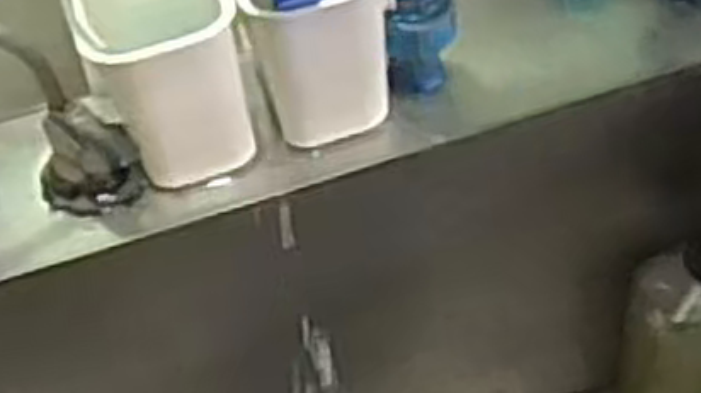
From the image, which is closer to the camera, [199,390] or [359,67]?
[359,67]

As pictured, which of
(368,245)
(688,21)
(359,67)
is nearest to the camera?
(359,67)

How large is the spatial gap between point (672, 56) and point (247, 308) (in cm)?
42.3

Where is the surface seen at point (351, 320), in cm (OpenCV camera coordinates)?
(0.2, 9.8, 100.2)

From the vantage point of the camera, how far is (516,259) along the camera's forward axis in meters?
0.99

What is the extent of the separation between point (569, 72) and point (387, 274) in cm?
34.7

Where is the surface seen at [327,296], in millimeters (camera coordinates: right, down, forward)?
(-17, 79, 1000)

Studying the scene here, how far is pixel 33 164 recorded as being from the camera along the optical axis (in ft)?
2.21

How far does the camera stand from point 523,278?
990mm

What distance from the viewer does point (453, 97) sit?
0.69m

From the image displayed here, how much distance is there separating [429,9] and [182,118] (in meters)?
0.13

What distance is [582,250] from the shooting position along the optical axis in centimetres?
97.5

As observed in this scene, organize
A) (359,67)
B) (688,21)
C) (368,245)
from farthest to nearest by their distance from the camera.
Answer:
(368,245) > (688,21) > (359,67)

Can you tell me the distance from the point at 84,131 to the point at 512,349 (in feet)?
1.60

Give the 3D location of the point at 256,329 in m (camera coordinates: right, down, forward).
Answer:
(-0.073, 0.104, 1.000)

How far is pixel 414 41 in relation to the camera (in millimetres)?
627

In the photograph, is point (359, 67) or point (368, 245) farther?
point (368, 245)

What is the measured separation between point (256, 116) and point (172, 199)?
0.06 meters

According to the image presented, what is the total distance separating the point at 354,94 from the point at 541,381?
1.431ft

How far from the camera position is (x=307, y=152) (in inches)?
26.34

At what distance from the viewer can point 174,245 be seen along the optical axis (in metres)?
0.98

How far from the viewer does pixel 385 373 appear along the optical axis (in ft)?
3.30
